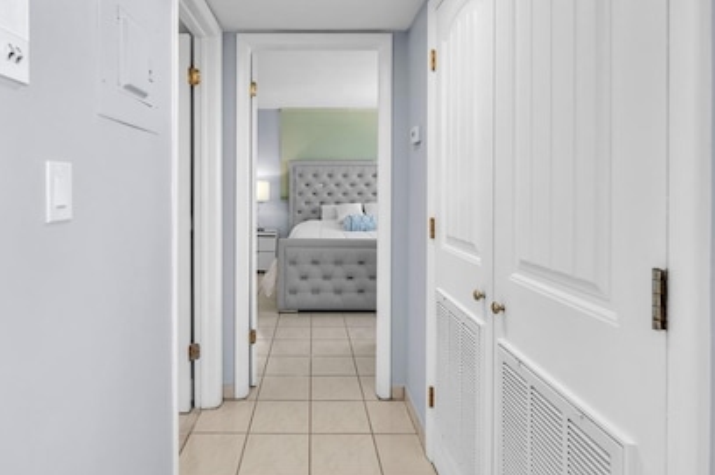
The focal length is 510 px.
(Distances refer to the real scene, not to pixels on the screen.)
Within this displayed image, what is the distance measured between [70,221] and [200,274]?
1.71 meters

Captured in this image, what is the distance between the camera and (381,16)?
2559mm

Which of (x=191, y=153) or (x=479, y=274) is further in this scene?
(x=191, y=153)

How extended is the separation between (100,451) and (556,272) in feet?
3.88

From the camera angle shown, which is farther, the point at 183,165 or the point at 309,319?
the point at 309,319

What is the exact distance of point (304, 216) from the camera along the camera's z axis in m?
7.11

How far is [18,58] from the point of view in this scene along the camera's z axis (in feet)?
2.66

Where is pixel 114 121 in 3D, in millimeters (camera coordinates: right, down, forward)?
(-649, -310, 1280)

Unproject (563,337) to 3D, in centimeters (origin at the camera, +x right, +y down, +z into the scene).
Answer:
(43, 21, 114)

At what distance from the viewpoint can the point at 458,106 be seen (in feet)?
6.11

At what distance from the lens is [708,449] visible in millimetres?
804

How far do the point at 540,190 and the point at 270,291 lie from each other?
4.94 metres

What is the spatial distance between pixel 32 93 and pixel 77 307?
0.49 meters

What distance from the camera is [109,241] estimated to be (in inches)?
50.3

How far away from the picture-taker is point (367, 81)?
17.6 feet

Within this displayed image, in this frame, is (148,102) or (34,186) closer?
(34,186)

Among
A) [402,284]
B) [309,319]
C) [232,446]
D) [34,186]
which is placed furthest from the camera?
[309,319]

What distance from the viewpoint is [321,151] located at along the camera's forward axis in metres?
7.21

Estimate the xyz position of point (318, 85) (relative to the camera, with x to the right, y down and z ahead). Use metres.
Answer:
(-0.45, -1.70, 5.47)

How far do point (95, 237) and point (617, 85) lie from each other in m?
1.17

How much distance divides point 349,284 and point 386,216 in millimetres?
2127

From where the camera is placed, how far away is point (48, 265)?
0.99 m

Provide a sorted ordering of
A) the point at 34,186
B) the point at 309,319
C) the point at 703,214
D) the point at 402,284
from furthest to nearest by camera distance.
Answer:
the point at 309,319
the point at 402,284
the point at 34,186
the point at 703,214
